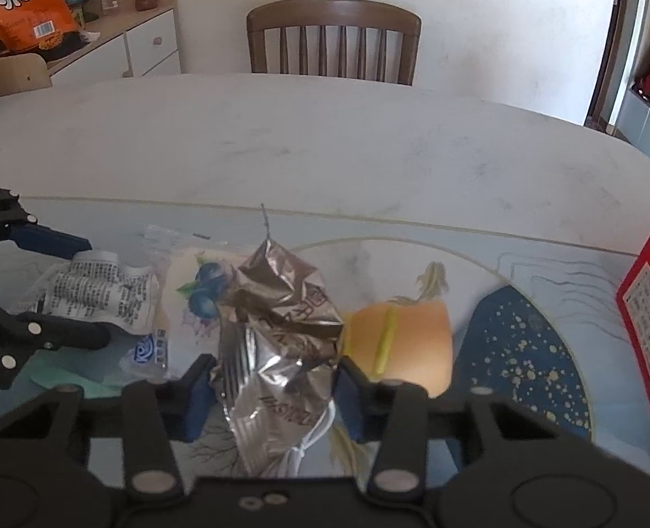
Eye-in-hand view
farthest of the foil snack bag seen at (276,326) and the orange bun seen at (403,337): The orange bun.
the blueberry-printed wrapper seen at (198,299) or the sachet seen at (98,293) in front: The blueberry-printed wrapper.
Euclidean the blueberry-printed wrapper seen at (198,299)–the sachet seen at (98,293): 8.1 cm.
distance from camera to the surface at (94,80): 68.7 cm.
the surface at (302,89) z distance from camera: 48.7 cm.
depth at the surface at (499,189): 35.5 cm.
